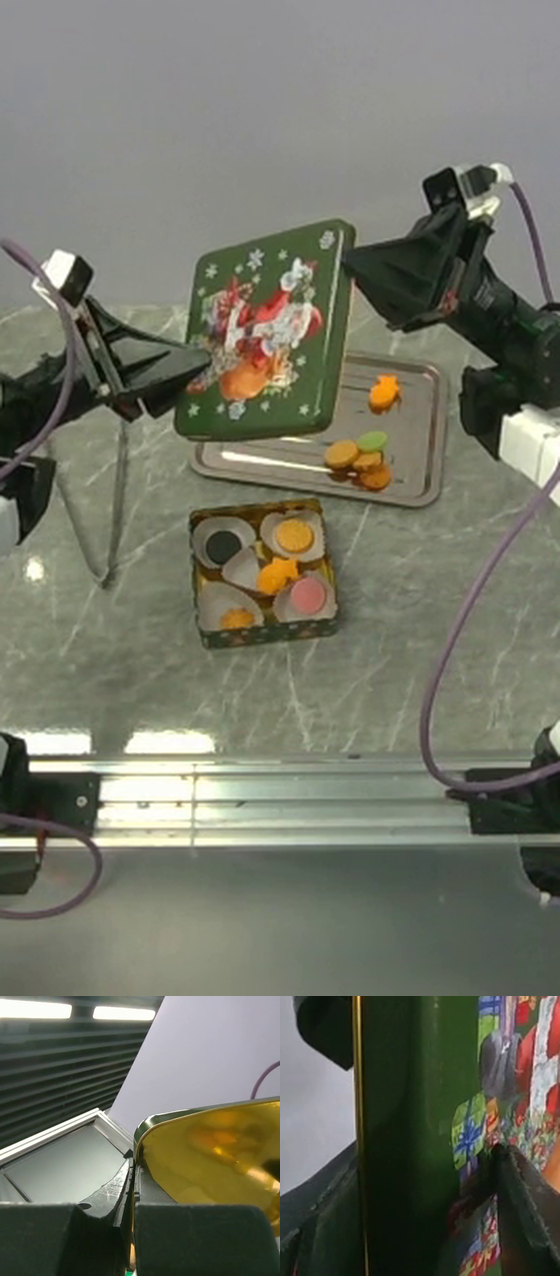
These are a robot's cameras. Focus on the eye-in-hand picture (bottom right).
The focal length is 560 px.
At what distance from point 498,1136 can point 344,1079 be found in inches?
28.42

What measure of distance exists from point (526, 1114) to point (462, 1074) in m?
0.042

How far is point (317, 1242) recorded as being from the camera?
8.9 cm

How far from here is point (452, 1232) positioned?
0.132 m

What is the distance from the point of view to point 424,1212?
0.396 feet

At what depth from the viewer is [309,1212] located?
0.315 ft

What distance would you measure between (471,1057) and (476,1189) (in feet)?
0.116

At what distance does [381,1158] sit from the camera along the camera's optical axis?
0.118m

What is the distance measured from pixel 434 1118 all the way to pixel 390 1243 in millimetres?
30

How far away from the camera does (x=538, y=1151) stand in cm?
16.9

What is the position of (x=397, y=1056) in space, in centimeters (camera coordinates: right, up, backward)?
(-0.4, 1.6, -10.8)

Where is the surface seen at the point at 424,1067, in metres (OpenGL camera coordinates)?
(0.001, 0.013, -0.108)

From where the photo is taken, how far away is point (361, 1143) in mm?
119

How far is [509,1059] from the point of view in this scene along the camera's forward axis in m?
0.136

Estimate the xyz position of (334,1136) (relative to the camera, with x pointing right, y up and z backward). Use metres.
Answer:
(-0.133, 0.002, -0.896)

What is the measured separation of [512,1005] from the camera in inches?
5.20

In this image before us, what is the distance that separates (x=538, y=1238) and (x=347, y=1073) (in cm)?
77.5
